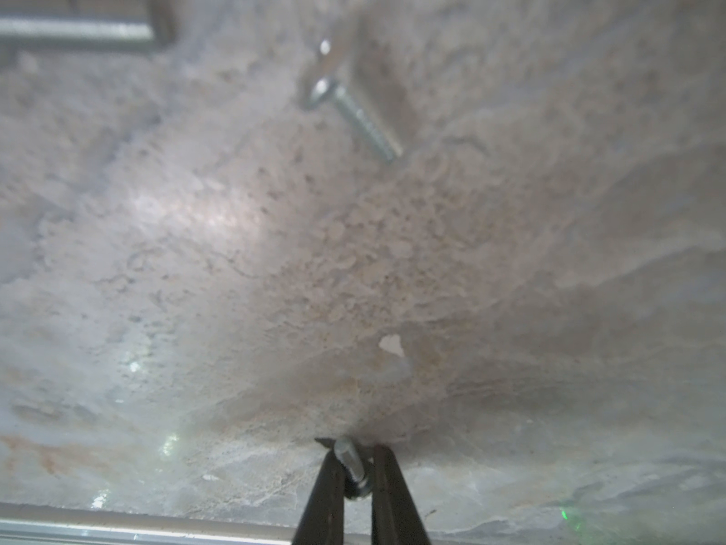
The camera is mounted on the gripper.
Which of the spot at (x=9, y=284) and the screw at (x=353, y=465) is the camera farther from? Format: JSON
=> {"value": "screw at (x=353, y=465)"}
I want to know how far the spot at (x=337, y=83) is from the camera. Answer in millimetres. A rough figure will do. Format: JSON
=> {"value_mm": 44}
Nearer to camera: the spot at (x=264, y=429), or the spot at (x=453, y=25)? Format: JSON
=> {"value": "spot at (x=453, y=25)"}
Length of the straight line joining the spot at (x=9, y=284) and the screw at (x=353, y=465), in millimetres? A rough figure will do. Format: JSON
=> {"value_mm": 89}
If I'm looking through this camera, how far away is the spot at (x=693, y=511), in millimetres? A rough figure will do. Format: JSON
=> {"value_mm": 112}
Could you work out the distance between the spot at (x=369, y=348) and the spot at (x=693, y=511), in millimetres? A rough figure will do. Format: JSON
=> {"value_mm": 144}
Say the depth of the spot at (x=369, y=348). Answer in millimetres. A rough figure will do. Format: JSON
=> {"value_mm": 70}
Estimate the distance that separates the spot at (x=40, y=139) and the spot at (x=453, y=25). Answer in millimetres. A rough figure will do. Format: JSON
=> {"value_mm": 63}
